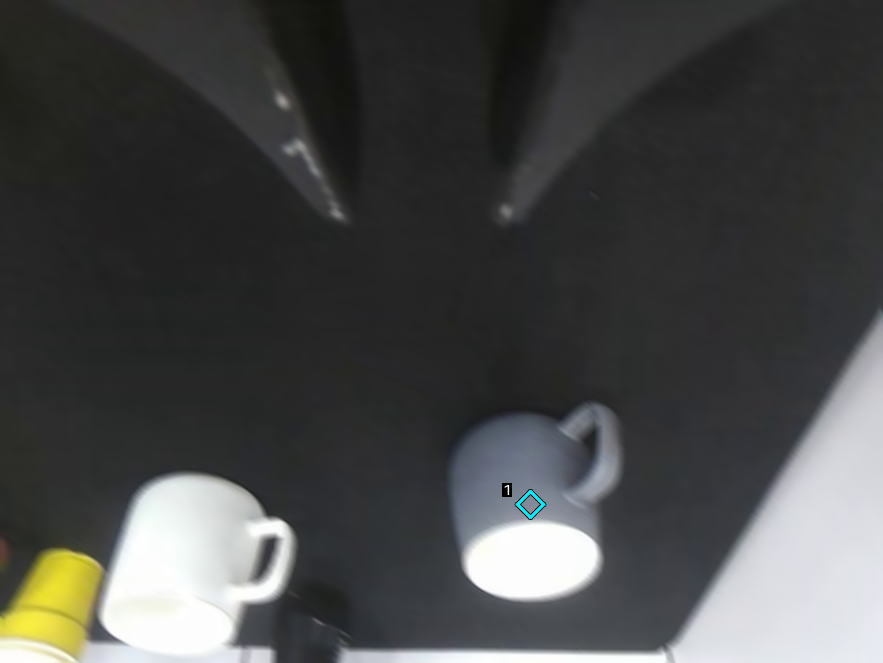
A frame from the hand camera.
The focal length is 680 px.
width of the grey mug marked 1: 87 mm
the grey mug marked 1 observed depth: 369 mm
